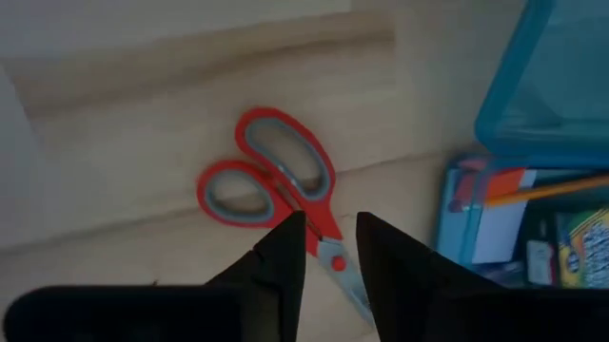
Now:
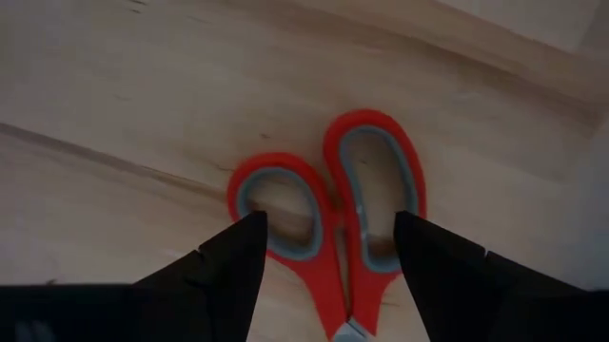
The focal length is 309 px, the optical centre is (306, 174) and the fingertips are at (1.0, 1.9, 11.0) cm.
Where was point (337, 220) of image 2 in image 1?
[274, 183]
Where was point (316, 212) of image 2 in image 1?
[259, 186]
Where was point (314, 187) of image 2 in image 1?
[249, 172]
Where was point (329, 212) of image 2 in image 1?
[265, 180]
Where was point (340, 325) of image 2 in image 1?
[317, 245]
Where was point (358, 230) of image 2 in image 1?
[288, 181]
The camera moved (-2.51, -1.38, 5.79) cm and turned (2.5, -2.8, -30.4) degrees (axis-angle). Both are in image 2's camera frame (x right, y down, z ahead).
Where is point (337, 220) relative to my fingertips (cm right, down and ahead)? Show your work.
Match in image 1: (274, 183)
Lens distortion: small
Without the rotation = (274, 183) rotated by (-2.5, 2.8, 30.4) degrees = (285, 182)
Parallax in x = 285 − 337 = -52 px
Pixels from centre = 285 − 306 = -21 px
Depth = (focal length × move right − pixels from centre × move ahead) ÷ parallax = (309 × (-2.51) − (-21) × 5.79) ÷ (-52) = (-775.59 − (-121.59)) ÷ (-52) = -654 ÷ (-52) = 12.6 cm
Right of the camera = (x − centre x) × depth ÷ focal length = (337 − 306) × 12.6 ÷ 309 = 1.3 cm
Down from the camera = (y − centre y) × depth ÷ focal length = (220 − 174) × 12.6 ÷ 309 = 1.9 cm
From the fingertips = (right, down, depth) − fingertips = (1.3, 1.9, 12.6) − (1.0, 1.9, 11.0) = (0.3, 0.0, 1.6) cm
Would closing now pinch that exact spot? no
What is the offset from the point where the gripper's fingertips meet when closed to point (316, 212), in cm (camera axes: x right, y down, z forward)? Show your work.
Match in image 1: (259, 186)
Lens distortion: small
Without the rotation = (259, 186) rotated by (-2.5, 2.8, 30.4) degrees = (271, 177)
Parallax in x = 271 − 316 = -45 px
Pixels from centre = 271 − 306 = -35 px
Depth = (focal length × move right − pixels from centre × move ahead) ÷ parallax = (309 × (-2.51) − (-35) × 5.79) ÷ (-45) = (-775.59 − (-202.65)) ÷ (-45) = -572.94 ÷ (-45) = 12.7 cm
Right of the camera = (x − centre x) × depth ÷ focal length = (316 − 306) × 12.7 ÷ 309 = 0.4 cm
Down from the camera = (y − centre y) × depth ÷ focal length = (212 − 174) × 12.7 ÷ 309 = 1.6 cm
From the fingertips = (right, down, depth) − fingertips = (0.4, 1.6, 12.7) − (1.0, 1.9, 11.0) = (-0.6, -0.3, 1.7) cm
Would closing now pinch that exact spot? no
